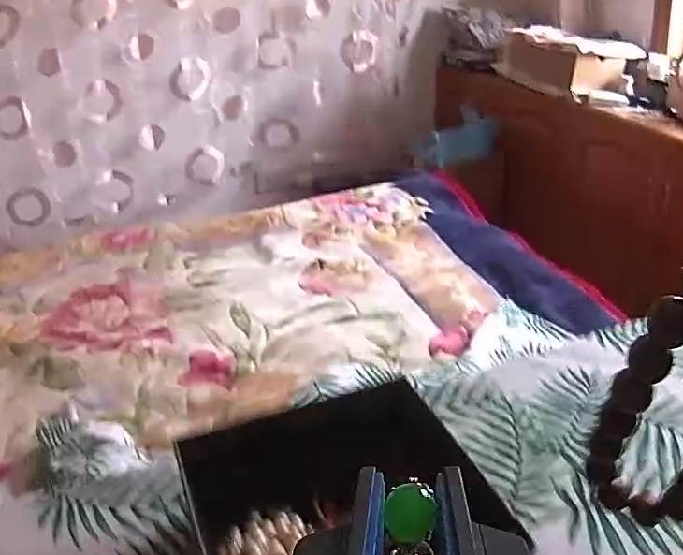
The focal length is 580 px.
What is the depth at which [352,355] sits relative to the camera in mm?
886

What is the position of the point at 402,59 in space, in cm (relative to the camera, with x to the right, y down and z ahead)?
(21.7, -84.6, 210.5)

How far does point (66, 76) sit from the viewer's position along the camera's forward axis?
1.679 metres

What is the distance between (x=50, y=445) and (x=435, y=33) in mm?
2022

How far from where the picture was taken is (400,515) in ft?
0.348

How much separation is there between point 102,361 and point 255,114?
133.1cm

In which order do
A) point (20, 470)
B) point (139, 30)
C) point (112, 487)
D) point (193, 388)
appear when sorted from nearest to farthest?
point (112, 487), point (20, 470), point (193, 388), point (139, 30)

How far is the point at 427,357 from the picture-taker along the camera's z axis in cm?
87.4

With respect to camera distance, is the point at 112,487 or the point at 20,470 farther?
the point at 20,470

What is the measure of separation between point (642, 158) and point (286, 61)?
1.234m

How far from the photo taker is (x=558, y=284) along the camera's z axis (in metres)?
1.059

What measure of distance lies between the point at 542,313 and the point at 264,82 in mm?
1398

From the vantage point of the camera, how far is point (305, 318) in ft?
3.250

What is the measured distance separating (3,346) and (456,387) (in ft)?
2.951

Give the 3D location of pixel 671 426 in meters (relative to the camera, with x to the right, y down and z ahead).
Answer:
(0.222, 0.097, 0.333)

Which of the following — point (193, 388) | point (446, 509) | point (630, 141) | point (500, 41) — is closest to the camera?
point (446, 509)

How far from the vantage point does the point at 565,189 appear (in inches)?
66.27

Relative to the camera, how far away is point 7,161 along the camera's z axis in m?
1.703

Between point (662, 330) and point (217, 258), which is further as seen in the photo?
point (217, 258)

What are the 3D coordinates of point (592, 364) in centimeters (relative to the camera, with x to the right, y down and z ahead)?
(18.7, 6.3, 39.8)

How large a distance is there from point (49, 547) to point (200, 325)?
72.6 centimetres

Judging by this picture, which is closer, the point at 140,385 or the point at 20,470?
the point at 20,470

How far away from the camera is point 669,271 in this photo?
1.366 m
